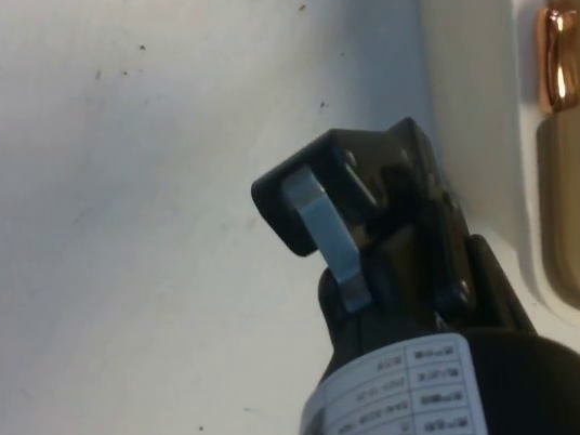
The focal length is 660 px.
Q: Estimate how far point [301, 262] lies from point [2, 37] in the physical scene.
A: Looks like 22 cm.
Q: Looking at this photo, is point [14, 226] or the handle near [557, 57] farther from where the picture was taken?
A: Looks like point [14, 226].
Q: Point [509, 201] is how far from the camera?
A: It's about 32 cm away.
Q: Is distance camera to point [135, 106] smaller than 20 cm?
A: no
